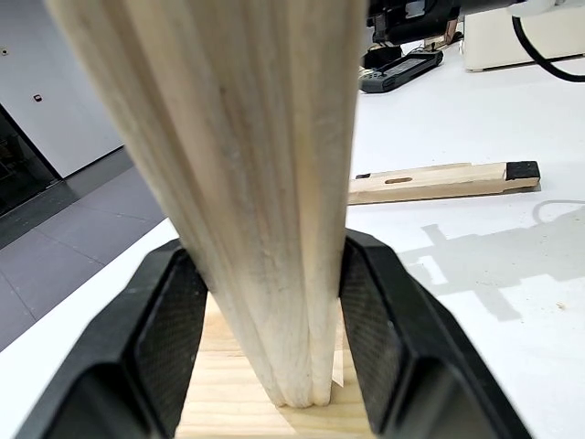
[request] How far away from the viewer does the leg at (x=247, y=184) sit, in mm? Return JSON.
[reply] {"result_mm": 58}
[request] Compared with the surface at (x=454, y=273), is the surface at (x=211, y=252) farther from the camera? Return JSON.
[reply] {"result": false}
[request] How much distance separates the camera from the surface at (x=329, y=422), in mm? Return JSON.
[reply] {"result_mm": 157}
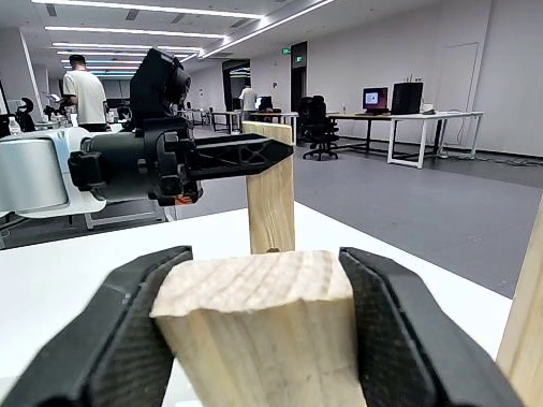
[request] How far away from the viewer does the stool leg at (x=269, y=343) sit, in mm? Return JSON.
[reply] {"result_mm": 73}
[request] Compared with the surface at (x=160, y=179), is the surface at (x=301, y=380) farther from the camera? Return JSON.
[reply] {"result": false}
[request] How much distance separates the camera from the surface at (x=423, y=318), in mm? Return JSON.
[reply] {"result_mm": 59}
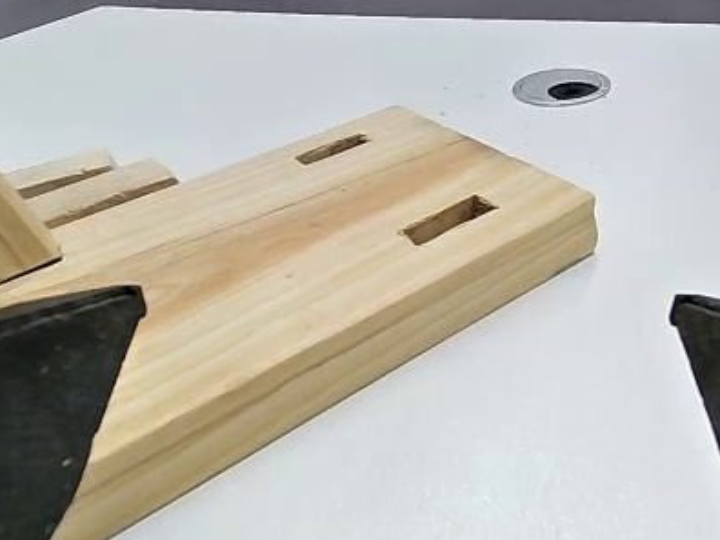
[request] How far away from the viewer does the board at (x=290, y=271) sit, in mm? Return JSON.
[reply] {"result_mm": 189}
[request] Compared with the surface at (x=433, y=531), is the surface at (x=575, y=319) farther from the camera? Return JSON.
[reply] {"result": true}
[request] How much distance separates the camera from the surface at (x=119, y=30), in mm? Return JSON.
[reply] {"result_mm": 652}
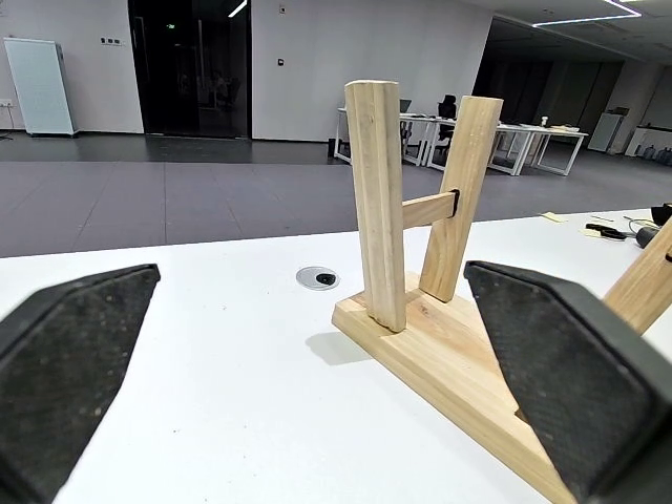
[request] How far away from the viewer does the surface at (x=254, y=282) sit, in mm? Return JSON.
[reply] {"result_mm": 417}
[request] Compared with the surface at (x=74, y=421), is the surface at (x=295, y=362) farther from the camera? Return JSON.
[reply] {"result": true}
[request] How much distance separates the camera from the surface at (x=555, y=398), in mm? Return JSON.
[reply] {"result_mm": 61}
